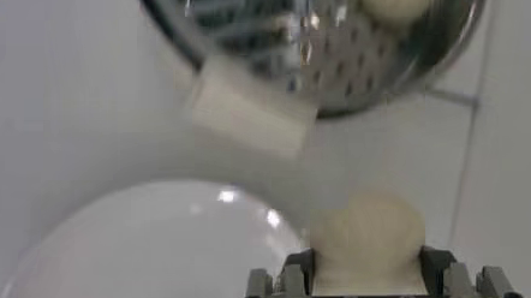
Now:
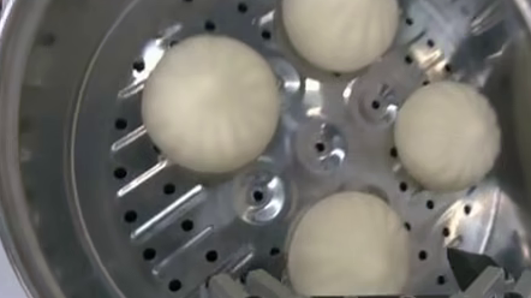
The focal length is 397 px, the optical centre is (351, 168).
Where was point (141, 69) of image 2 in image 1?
out of view
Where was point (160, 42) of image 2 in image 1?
out of view
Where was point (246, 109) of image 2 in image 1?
out of view
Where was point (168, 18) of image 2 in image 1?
out of view
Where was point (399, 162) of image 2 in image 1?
out of view
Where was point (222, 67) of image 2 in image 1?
out of view
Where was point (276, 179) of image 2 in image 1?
out of view
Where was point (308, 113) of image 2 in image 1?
out of view
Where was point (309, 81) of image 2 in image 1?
out of view
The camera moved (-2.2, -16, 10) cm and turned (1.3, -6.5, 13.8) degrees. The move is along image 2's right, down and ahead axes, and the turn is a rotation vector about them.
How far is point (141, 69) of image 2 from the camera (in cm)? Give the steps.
In image 1: out of view, so can't triangulate
Depth by eye ≈ 23.8 cm
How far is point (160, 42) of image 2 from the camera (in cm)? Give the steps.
In image 1: out of view, so can't triangulate
Depth by eye ≈ 24.3 cm
